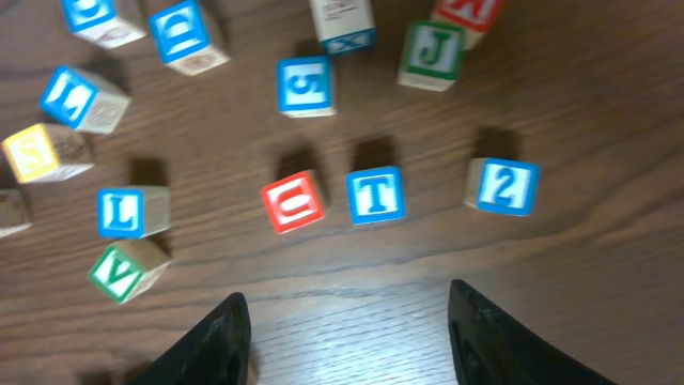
The real width of the red-edged block at (291, 197) is roughly 0.03 metres.
distance from the wooden block at (131, 265) to the red-edged block at (291, 197) is roughly 0.11 metres
